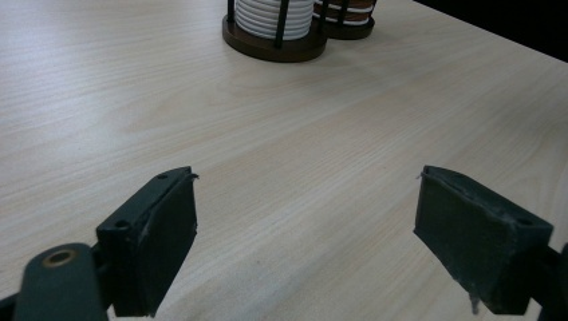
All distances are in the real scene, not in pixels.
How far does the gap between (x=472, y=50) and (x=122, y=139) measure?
1.334 ft

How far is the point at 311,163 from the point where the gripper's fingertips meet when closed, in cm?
7.0

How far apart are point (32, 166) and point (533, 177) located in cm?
31.5

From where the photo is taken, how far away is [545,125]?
26.1 cm

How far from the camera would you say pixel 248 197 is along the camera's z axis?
158mm

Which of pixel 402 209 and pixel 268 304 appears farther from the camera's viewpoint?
pixel 402 209

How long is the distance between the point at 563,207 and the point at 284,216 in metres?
0.186

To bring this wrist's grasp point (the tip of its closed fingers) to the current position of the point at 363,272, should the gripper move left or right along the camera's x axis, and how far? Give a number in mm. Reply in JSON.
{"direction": "right", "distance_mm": 28}

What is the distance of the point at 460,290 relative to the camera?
13.8cm

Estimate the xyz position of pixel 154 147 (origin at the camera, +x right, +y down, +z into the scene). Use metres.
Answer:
(-0.077, -0.008, 0.172)

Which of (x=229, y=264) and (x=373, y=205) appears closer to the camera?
(x=229, y=264)

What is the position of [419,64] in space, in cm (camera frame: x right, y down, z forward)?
(14.6, -10.4, 31.2)

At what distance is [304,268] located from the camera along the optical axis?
0.441 feet

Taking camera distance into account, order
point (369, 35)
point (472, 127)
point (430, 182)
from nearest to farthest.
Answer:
point (430, 182)
point (472, 127)
point (369, 35)

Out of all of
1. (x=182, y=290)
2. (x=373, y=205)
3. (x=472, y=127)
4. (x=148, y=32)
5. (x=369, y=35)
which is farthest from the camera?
(x=369, y=35)

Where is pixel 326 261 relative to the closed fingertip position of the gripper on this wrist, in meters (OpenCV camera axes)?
(0.010, 0.041, 0.025)

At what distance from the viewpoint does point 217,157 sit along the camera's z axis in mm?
174

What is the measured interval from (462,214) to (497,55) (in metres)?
0.393

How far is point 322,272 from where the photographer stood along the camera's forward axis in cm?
13.4

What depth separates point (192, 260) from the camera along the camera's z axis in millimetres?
129

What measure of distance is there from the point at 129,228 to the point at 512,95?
0.360 meters

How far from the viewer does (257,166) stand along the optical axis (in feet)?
0.572

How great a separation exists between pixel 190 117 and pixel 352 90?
5.50 inches

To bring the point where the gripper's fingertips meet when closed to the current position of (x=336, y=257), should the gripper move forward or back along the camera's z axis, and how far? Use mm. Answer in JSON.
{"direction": "forward", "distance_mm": 27}

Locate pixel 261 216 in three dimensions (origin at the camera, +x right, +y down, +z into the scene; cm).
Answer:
(-1.1, 2.9, 15.0)

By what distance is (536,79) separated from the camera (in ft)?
1.073

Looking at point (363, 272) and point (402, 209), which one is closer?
point (363, 272)
